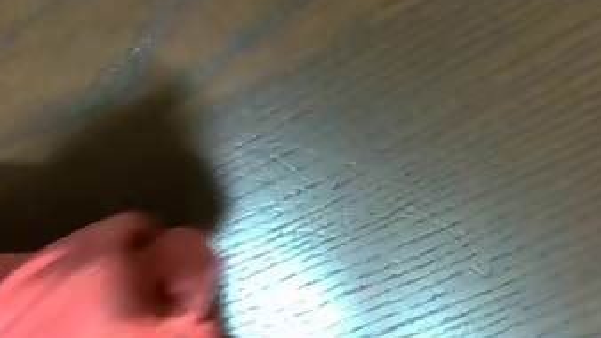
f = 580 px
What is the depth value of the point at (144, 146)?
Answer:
around 207 millimeters
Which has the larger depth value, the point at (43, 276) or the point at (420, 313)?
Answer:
the point at (420, 313)
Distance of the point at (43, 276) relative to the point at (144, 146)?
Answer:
around 57 millimeters
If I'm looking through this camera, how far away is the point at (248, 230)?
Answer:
around 217 millimeters
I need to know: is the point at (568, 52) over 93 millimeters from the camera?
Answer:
yes
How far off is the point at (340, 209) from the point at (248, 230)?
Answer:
around 36 millimeters
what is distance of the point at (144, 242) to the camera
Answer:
around 202 millimeters
